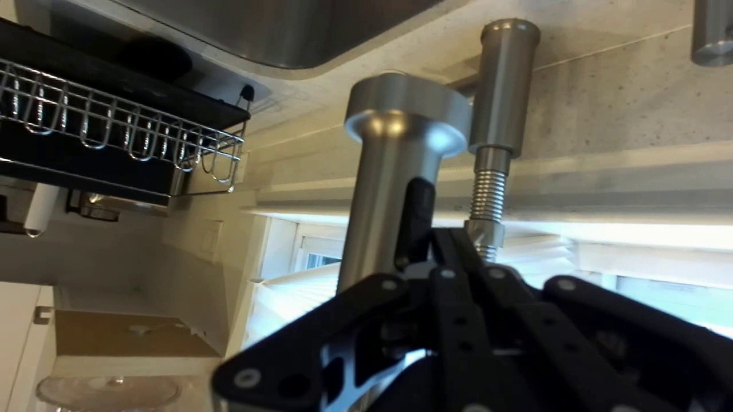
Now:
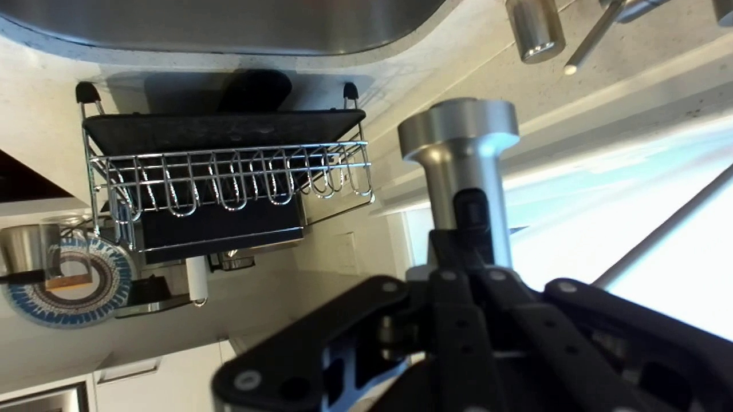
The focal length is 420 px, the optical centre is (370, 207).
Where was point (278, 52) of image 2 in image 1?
[190, 34]
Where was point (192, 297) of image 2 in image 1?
[26, 225]
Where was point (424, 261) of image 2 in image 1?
[270, 265]
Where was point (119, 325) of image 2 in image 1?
out of view
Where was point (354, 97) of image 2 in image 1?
[248, 99]
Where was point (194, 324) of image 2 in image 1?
[19, 257]
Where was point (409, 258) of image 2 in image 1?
[259, 259]
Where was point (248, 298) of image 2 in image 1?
[95, 252]
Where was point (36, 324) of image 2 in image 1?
out of view
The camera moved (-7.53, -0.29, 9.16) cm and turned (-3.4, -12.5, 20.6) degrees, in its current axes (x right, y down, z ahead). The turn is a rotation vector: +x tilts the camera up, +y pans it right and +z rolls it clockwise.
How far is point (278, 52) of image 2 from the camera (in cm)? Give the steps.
In image 1: (190, 34)
Lens distortion: small
Without the rotation = (190, 34) rotated by (3.4, 12.5, -20.6) degrees = (237, 75)
Shift in x = 237 - 278 = -41 px
Pixels from centre = 237 - 370 = -133 px
Depth = (focal length * move right - pixels from centre * move ahead) / shift = (420 * (-7.53) - (-133) * 9.16) / (-41) = (-3162.6 - (-1218.28)) / (-41) = -1944.32 / (-41) = 47.4 cm
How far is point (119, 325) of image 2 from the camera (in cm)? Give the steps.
In image 1: out of view, so can't triangulate
Estimated depth ≈ 157.9 cm
